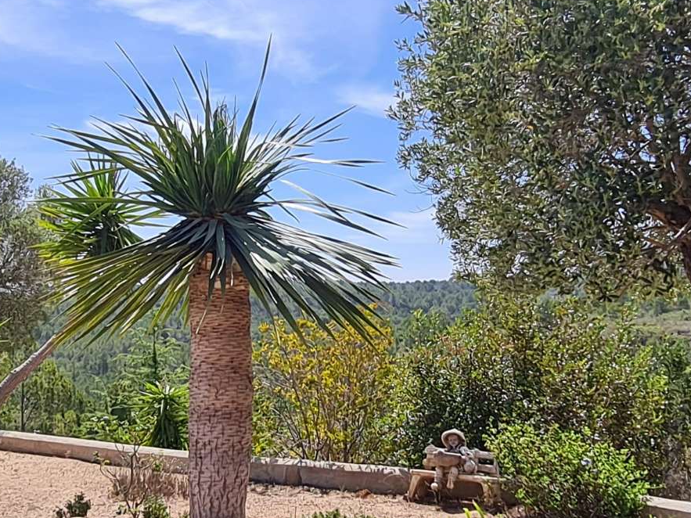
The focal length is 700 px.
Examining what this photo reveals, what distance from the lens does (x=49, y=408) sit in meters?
20.6

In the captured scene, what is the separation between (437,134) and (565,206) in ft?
4.92

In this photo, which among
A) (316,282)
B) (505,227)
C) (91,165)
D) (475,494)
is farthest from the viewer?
(475,494)

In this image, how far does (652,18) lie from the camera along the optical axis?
152 inches

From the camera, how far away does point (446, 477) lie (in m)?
7.83

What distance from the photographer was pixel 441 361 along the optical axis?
989cm

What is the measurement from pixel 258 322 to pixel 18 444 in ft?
14.3

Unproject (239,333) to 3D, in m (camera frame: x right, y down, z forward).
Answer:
(-0.62, 0.44, 4.02)

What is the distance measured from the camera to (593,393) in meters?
9.07

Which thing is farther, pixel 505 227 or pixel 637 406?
pixel 637 406

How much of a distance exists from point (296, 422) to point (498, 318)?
3.35 metres

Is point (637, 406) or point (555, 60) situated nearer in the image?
point (555, 60)

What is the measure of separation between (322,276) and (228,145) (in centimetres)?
94

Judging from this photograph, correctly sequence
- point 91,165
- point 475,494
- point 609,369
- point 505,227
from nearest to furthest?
point 505,227 → point 91,165 → point 475,494 → point 609,369

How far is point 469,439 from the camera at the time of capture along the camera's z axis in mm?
9314

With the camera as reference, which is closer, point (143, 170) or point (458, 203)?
point (143, 170)

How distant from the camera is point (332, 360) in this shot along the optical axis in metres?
10.0

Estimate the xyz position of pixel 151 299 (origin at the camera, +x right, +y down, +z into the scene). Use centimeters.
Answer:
(-105, 22, 372)

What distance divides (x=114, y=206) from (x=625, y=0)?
3.44 m

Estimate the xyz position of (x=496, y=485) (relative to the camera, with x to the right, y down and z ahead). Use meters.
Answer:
(1.65, 2.50, 7.62)

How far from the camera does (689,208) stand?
14.1 feet

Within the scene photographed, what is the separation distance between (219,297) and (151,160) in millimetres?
845

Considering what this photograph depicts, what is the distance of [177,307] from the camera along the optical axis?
14.5 ft
